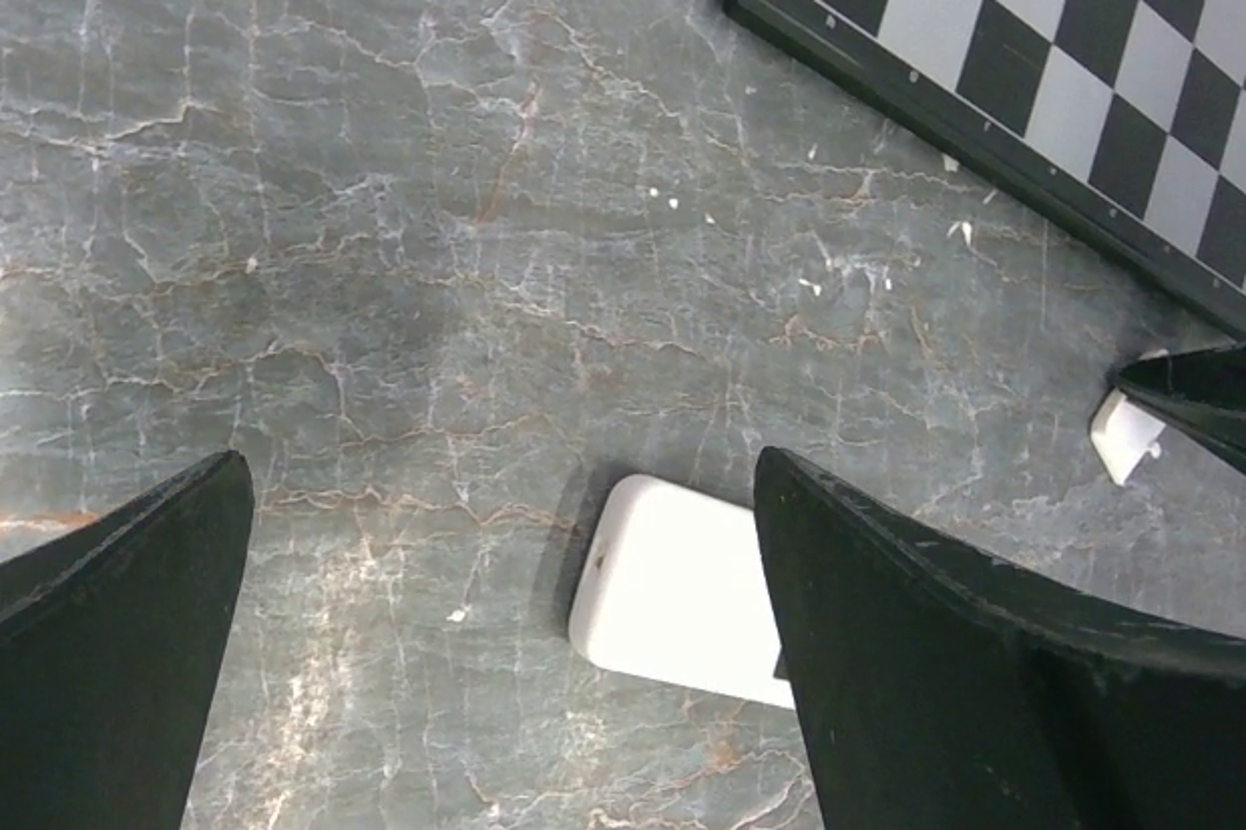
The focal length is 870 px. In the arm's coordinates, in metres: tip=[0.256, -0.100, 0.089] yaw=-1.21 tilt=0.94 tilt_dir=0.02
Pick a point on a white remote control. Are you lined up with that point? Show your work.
White remote control: pixel (682, 589)
Spot straight below the gripper: (374, 434)
Gap right in the image ≈ 0.082 m
Gap up in the image ≈ -0.046 m
Image right, in the arm's axes = (cos(yaw), sin(yaw)) = (cos(-1.21), sin(-1.21)) = (0.353, -0.936)
Image up, in the arm's axes = (-sin(yaw), cos(yaw)) = (0.936, 0.353)
Move = gap right × image right + gap up × image up = 0.082 × (0.353, -0.936) + (-0.046) × (0.936, 0.353) = (-0.014, -0.093) m
Target = tip + move = (0.256, -0.100) + (-0.014, -0.093) = (0.242, -0.193) m
Length of the move = √((-0.014)² + (-0.093)²) = 0.094 m
Lined up (within 0.02 m)? 0.094 ≥ 0.02, so no
